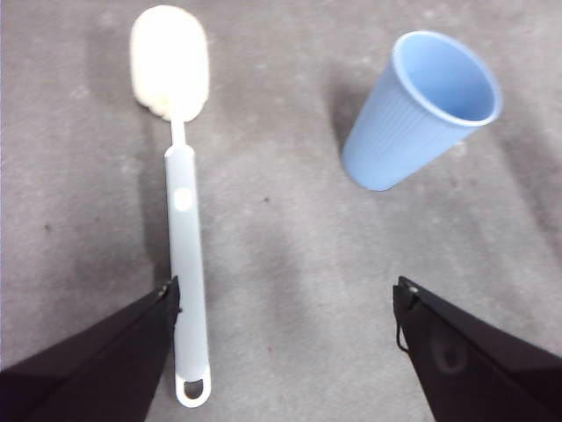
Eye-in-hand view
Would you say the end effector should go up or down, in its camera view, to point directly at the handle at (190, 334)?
down
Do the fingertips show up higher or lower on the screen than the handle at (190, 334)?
higher
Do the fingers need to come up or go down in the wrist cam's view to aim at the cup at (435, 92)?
up
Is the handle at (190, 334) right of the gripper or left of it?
left
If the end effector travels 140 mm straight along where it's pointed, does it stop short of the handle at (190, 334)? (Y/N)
N
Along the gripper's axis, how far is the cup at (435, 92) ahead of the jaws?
210 mm
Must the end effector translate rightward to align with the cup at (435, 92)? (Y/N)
Y
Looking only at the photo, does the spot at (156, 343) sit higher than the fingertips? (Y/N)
N
